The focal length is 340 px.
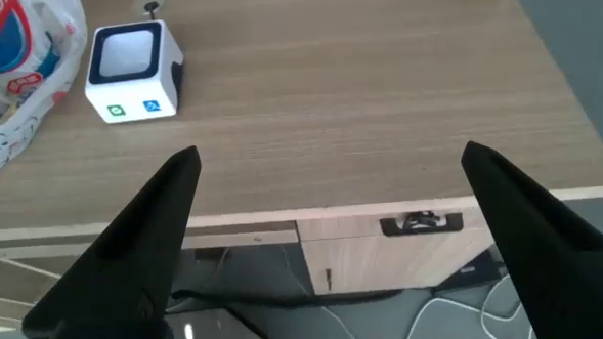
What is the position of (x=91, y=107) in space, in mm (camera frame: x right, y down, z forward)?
(-294, -88, 468)

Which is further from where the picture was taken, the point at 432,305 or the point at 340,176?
the point at 432,305

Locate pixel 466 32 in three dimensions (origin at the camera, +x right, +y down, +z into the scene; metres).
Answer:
(0.250, -0.208, 0.504)

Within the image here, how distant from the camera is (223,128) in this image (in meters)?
0.433

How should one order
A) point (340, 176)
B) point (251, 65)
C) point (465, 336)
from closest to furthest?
point (340, 176)
point (251, 65)
point (465, 336)

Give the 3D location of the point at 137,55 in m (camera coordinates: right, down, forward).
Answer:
(-0.205, -0.143, 0.420)

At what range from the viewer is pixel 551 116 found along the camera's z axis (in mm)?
417

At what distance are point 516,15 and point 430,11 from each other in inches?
5.14

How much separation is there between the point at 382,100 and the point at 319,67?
105 millimetres

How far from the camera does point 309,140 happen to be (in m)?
0.416

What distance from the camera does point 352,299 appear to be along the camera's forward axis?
1.118 metres

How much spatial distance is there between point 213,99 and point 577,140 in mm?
460

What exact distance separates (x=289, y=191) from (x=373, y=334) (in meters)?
0.888

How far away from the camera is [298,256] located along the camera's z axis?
1.083 m

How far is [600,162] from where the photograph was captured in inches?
14.89

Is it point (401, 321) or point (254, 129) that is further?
point (401, 321)

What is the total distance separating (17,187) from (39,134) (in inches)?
3.16

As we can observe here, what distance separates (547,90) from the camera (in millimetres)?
438

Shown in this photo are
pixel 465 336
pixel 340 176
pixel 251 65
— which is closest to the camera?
pixel 340 176

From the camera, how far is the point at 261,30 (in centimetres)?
53.2

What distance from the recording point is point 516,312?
1059mm

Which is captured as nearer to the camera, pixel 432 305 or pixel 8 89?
pixel 8 89

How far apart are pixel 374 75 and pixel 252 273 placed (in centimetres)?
79.0
